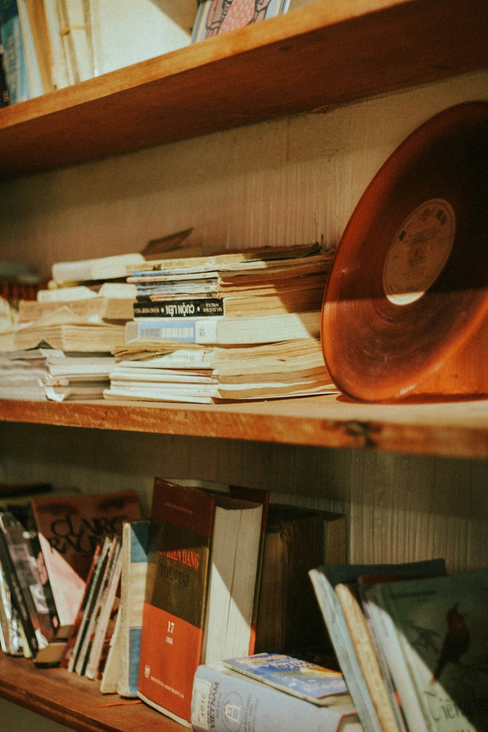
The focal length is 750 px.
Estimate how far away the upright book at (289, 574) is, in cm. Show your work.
Edge pixels: (309, 509), (294, 656)
Physical size ≈ 21.5 cm
Apparent size = √((309 − 294)² + (656 − 509)²) = 148 px
Distance = focal length × physical size ÷ apparent size = 750 × 21.5 ÷ 148 = 109.0 cm
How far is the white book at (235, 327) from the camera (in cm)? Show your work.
Edge pixels: (125, 336), (320, 326)
Physical size ≈ 28.0 cm
Apparent size = √((320 − 125)² + (336 − 326)²) = 195 px
Distance = focal length × physical size ÷ apparent size = 750 × 28.0 ÷ 195 = 107.7 cm
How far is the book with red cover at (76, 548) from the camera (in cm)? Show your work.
Edge pixels: (63, 496), (63, 636)
Physical size ≈ 27.3 cm
Apparent size = 636 − 496 = 140 px
Distance = focal length × physical size ÷ apparent size = 750 × 27.3 ÷ 140 = 146.2 cm
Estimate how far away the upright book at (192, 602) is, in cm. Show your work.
Edge pixels: (206, 481), (187, 725)
Physical size ≈ 35.2 cm
Apparent size = √((206 − 187)² + (725 − 481)²) = 245 px
Distance = focal length × physical size ÷ apparent size = 750 × 35.2 ÷ 245 = 107.8 cm
